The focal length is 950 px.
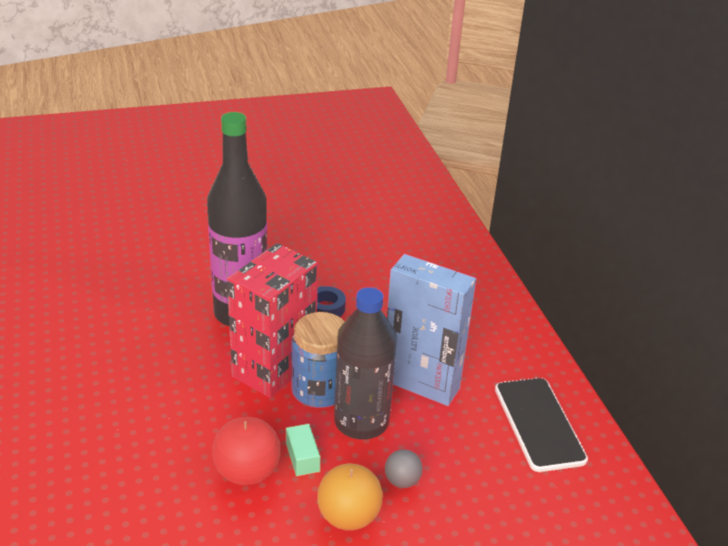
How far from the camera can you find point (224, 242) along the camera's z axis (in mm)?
1215

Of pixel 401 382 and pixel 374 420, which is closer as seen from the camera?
pixel 374 420

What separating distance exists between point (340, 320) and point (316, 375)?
0.073 meters

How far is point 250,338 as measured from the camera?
115.5 cm

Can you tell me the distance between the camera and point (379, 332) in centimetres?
106.3

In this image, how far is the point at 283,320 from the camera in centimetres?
114.2

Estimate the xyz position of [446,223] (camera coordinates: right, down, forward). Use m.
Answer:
(0.133, -0.080, 1.529)

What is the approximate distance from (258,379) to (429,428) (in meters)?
0.220

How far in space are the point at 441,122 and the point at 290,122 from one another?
0.655m

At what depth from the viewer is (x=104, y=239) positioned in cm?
144.7

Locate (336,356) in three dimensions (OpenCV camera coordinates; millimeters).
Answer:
(-33, 100, 1134)

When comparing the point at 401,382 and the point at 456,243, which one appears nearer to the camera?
the point at 401,382

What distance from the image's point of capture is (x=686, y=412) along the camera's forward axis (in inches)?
59.98

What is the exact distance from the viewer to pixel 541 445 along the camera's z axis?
1139 mm

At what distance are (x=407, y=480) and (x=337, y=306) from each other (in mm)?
326

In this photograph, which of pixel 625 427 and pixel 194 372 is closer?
pixel 194 372

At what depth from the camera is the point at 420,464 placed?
107.4 centimetres
